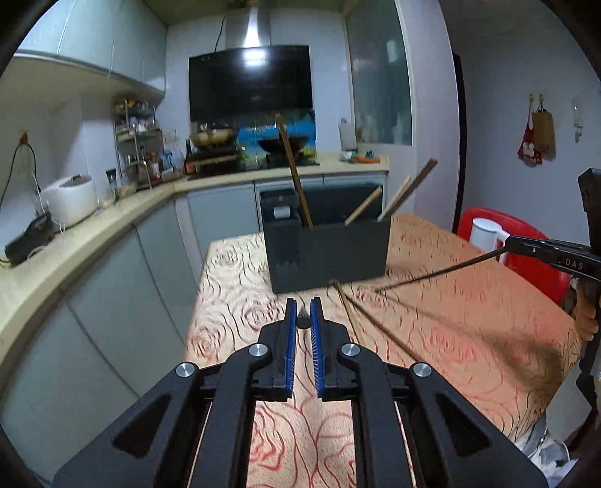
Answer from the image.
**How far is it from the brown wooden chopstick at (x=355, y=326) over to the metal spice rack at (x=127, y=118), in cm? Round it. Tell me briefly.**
roughly 149 centimetres

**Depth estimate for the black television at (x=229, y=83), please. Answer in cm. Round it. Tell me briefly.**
122 centimetres, roughly.

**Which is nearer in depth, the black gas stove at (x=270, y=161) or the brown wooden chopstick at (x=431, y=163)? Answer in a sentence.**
The brown wooden chopstick is closer.

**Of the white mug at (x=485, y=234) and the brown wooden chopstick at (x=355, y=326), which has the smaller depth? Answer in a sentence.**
The closer one is the brown wooden chopstick.

